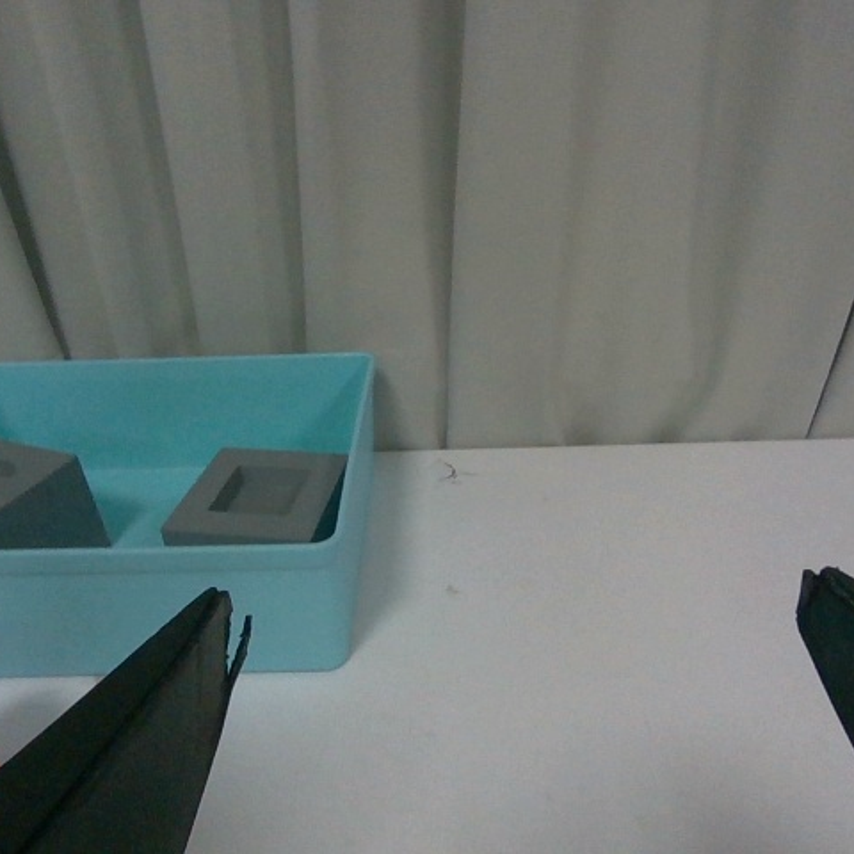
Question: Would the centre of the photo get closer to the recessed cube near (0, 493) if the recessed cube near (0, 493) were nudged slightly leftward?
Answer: no

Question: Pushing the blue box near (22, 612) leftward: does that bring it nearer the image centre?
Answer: no

